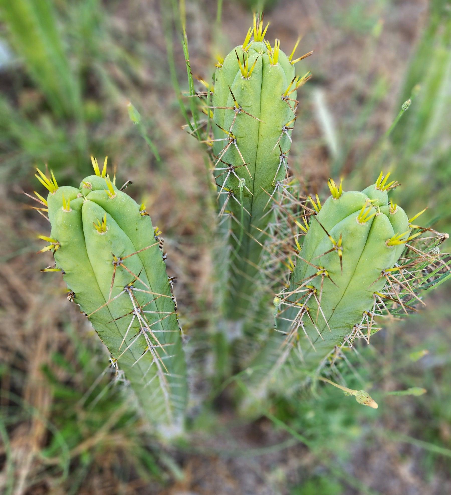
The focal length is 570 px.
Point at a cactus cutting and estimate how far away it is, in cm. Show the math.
Pixel: (251, 148)
Opposite edges: (236, 319), (261, 17)
Apparent size = √((261 - 236)² + (319 - 17)²) = 303 px
True size ≈ 25.0 cm
Distance from the camera = focal length × true size / apparent size = 570 × 25.0 / 303 = 47.0 cm
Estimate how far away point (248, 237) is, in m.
0.562
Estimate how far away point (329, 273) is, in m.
0.432
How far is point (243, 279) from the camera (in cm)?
62.1
